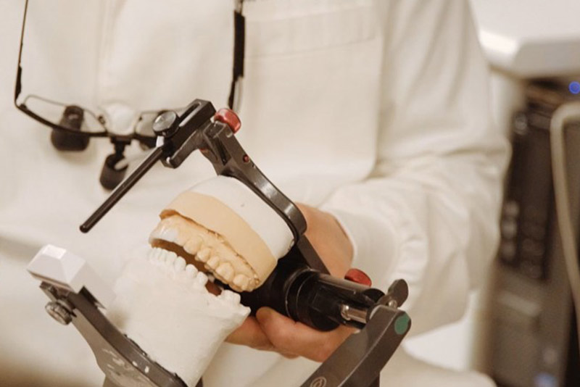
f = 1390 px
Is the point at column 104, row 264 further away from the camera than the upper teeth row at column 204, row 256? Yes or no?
yes
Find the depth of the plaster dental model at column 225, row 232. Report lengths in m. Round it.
roughly 0.66 metres
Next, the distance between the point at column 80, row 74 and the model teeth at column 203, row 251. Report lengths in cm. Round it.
roughly 23 centimetres
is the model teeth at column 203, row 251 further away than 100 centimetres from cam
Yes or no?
no
